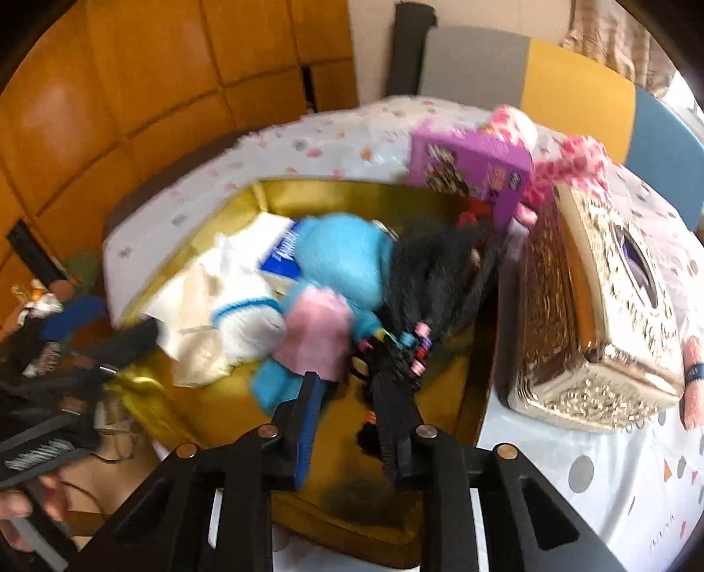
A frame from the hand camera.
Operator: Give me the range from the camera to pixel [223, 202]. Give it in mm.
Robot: Pixel [223, 202] sits about 380 mm away.
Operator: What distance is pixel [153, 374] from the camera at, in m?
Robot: About 0.204 m from the camera.
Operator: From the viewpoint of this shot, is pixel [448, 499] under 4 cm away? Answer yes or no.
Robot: no
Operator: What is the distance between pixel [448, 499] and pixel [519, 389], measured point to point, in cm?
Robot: The distance is about 12.5 cm.
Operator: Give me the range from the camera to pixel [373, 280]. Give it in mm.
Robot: I'd estimate 175 mm.
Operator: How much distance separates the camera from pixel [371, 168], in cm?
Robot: Looks like 36.6 cm.
